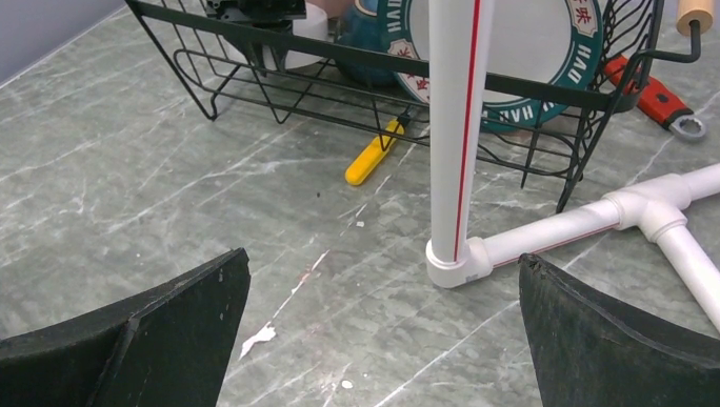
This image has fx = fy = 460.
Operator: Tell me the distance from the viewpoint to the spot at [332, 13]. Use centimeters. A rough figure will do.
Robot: About 56 cm from the camera.
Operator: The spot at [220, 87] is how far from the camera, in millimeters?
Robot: The depth is 544 mm.
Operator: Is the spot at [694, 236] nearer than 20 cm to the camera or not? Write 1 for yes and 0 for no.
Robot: 0
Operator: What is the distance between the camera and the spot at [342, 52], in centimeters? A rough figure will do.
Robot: About 34 cm from the camera.
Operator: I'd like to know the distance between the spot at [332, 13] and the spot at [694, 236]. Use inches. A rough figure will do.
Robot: About 18 in, straight-line.
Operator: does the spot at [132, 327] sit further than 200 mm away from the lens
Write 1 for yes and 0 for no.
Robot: 0
